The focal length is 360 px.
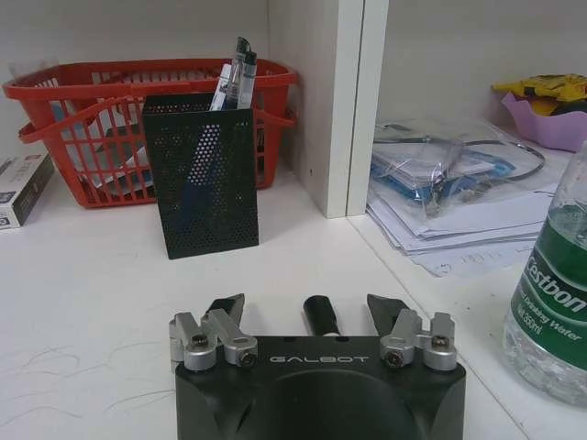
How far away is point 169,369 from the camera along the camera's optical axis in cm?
18.9

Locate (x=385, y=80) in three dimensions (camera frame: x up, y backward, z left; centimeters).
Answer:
(20.9, -52.6, -14.2)

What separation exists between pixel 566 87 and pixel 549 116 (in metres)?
0.06

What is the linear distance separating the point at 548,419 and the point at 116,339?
0.737ft

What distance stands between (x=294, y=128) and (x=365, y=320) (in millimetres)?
238

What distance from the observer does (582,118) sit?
0.44 meters

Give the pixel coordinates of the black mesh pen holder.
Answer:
(203, 173)

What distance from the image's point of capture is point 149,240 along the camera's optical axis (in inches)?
11.69

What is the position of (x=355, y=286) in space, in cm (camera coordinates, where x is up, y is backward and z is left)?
(-4.4, -24.5, -4.5)

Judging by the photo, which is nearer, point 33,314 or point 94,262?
point 33,314

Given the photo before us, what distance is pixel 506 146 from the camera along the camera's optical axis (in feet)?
1.36

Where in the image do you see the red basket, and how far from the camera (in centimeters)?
(64, 137), 29.8 centimeters

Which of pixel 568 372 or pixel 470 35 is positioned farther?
pixel 470 35

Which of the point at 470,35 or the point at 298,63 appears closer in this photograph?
the point at 298,63

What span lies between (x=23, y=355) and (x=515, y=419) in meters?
0.25

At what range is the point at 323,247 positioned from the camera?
28.7 cm

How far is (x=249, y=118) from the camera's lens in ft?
0.78

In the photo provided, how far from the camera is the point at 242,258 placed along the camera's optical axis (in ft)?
0.90

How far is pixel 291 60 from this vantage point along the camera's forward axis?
1.204 feet
